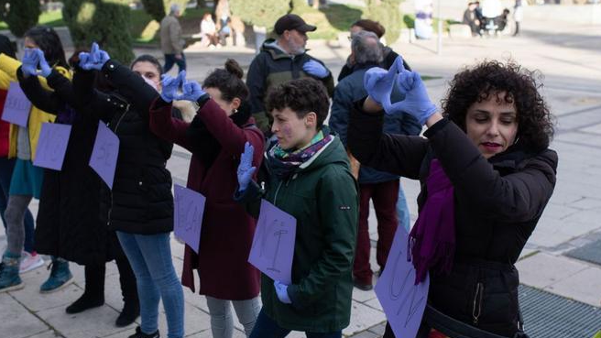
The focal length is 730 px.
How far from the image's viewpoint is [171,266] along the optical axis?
402cm

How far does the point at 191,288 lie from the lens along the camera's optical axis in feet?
12.6

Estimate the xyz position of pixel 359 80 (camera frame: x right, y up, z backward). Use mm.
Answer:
(399, 599, -4943)

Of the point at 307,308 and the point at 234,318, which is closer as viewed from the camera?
the point at 307,308

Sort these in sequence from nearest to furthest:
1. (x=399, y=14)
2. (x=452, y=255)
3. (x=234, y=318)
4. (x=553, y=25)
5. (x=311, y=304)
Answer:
(x=452, y=255) < (x=311, y=304) < (x=234, y=318) < (x=399, y=14) < (x=553, y=25)

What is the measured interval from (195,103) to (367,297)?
216 centimetres

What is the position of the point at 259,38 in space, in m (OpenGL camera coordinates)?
(-0.84, 2.70, -15.19)

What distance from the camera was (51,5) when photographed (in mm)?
50663

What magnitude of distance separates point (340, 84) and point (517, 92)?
2961 mm

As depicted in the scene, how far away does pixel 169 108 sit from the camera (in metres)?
3.48

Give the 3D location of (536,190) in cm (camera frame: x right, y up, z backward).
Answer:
(68, -6, -209)

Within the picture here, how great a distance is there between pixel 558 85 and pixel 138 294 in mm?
12965

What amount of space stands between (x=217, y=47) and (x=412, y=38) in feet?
23.5

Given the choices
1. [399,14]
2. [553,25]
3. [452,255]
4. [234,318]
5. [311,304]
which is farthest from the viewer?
[553,25]

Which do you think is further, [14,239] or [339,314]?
[14,239]

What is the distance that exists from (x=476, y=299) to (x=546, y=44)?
25.6 metres

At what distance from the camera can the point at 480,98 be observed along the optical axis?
224 cm

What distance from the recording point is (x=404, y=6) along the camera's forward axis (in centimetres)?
4361

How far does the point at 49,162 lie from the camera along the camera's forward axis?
454 cm

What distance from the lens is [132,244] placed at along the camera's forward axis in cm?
402

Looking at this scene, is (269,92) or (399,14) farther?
(399,14)

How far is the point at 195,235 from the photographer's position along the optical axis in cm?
352

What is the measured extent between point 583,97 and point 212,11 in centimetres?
2502
